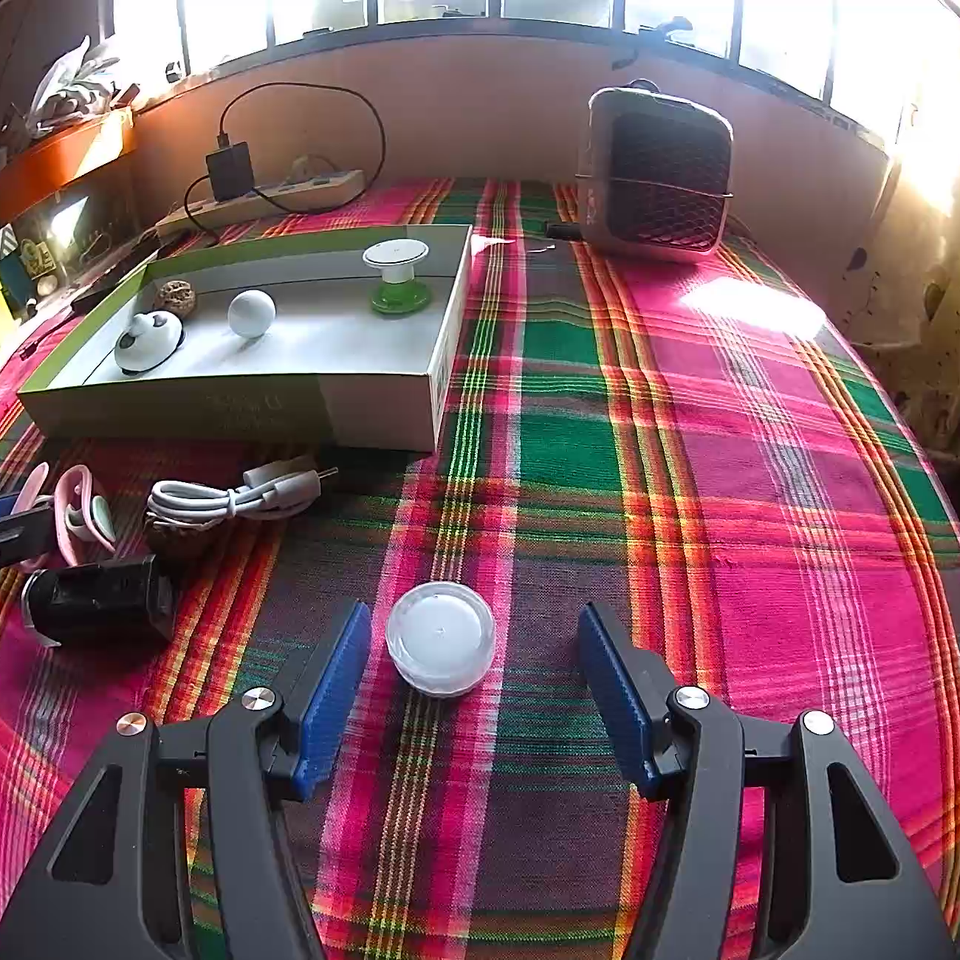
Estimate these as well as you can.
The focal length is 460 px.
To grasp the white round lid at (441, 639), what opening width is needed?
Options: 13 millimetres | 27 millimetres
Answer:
27 millimetres
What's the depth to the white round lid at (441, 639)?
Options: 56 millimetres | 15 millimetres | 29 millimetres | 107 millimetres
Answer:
107 millimetres
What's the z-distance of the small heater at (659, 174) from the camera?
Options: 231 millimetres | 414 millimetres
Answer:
231 millimetres
